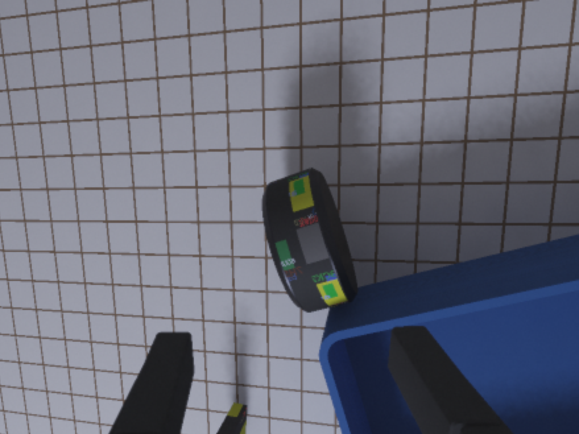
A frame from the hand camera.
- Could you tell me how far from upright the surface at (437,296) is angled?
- ~0°
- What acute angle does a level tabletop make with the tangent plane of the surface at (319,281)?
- ~25°
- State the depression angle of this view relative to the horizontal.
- ~79°
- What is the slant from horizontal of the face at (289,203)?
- ~39°
